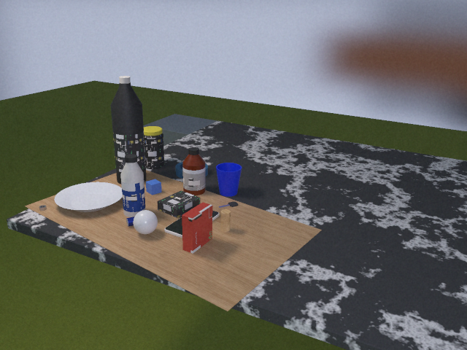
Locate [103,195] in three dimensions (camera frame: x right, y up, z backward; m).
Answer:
(-0.360, -0.058, -1.226)

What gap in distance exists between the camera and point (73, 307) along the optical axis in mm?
2010

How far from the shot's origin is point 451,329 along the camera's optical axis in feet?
2.522

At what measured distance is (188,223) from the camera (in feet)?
3.108

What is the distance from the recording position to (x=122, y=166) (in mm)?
1284

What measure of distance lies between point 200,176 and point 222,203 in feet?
0.331

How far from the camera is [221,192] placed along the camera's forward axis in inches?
49.38

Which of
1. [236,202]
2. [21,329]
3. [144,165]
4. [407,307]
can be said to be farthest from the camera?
[21,329]

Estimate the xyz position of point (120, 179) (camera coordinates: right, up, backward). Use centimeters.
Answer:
(-33.6, -1.2, -130.7)

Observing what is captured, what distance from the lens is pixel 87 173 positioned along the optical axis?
11.410 ft

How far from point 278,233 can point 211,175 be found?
1.324ft

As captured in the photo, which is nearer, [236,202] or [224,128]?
[236,202]

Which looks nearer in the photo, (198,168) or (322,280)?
(322,280)

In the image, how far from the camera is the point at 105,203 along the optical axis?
46.45 inches

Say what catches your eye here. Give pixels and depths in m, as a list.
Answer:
- cup [228, 178]: 1.221 m
- box [178, 203]: 1.139 m

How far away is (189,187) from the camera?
4.074 ft

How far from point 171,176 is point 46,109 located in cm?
454.4

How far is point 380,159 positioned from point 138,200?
0.899 m
